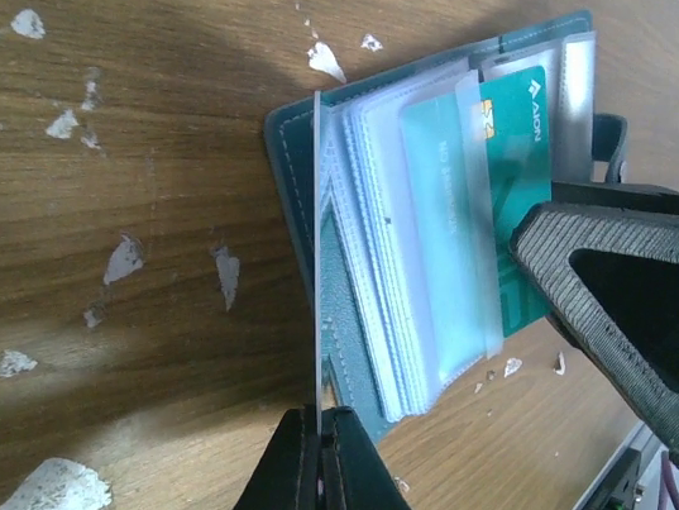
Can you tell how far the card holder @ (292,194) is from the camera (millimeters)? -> 117
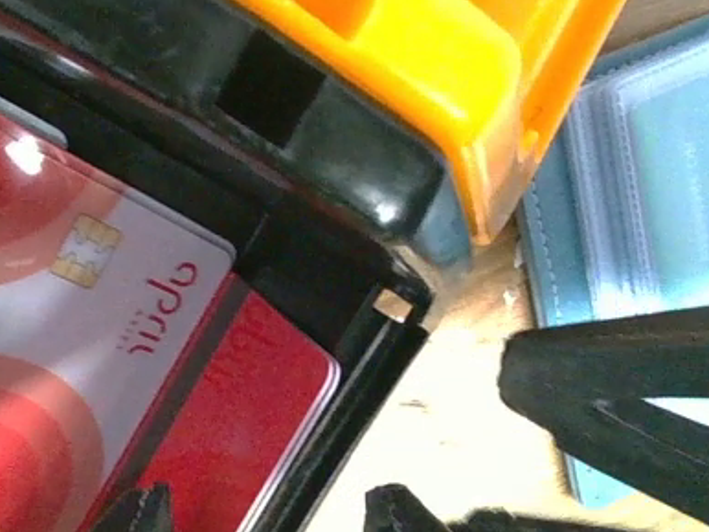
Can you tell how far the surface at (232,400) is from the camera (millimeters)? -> 106
